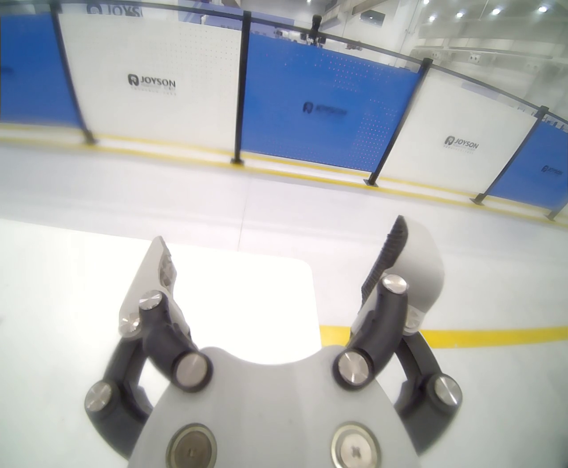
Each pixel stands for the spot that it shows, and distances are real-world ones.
Operator: How far apart, point to point, are the spot at <349, 44> and the spot at <168, 17>?
Robot: Approximately 136 cm.
Operator: Given 100 cm, is the spot at <168, 17> nearer the camera than that? True or false?
Robot: False.
Operator: Let me know the depth of the spot at <349, 44>.
Robot: Estimated at 158 cm.
Operator: For my depth test, please say which of the spot at <397, 211> and the spot at <77, 229> is the farther object.
Robot: It's the spot at <397, 211>.
